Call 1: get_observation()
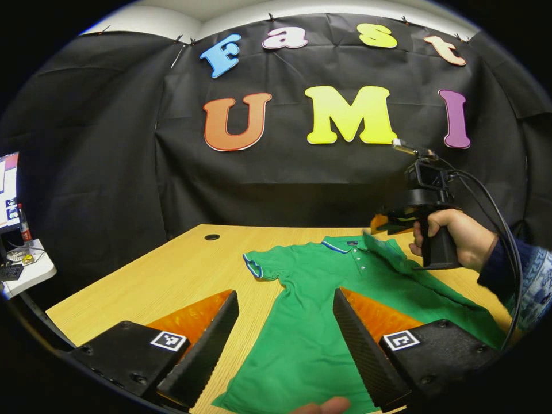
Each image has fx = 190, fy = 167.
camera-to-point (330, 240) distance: 51.4 cm.
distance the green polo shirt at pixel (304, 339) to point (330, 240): 35.8 cm.
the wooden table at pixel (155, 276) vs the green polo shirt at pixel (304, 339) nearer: The green polo shirt.
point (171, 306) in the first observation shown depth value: 25.8 cm.
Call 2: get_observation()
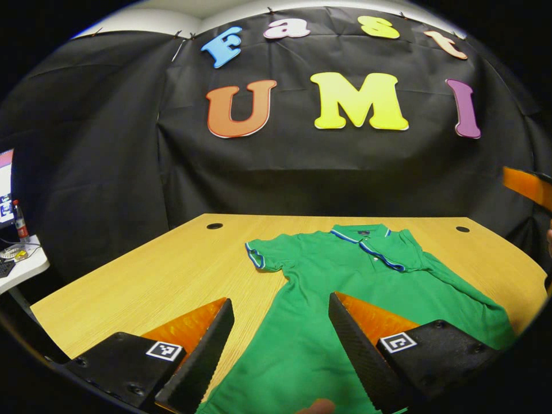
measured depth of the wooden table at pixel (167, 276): 30.5 cm.
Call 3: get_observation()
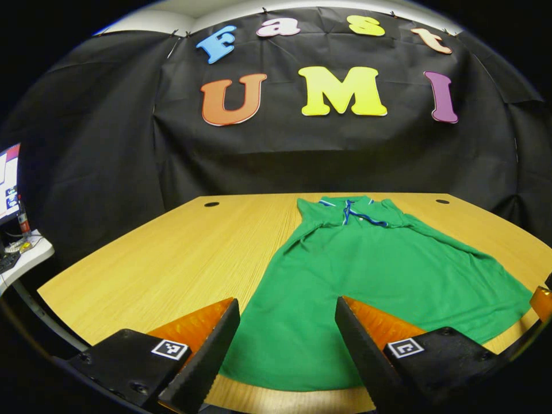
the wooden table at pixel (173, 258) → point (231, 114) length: 63.3 cm.
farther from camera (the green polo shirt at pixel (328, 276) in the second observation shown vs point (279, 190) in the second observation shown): Point (279, 190) in the second observation shown.
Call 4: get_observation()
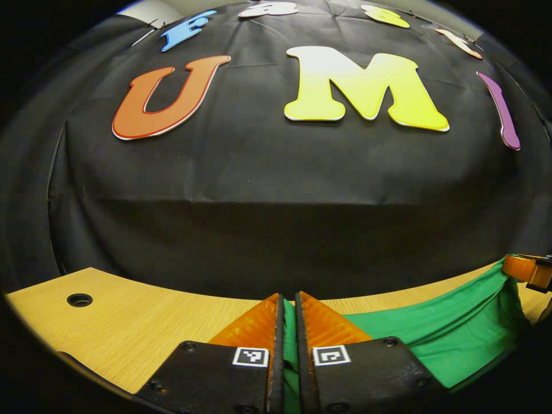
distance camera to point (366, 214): 27.5 cm.
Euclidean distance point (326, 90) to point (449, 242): 44.4 cm.
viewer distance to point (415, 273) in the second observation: 24.5 cm.
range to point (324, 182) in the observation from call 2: 59.5 cm.
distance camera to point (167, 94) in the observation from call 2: 61.3 cm.
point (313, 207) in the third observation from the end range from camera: 63.2 cm.
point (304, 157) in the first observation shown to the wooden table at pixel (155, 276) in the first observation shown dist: 61.7 cm.
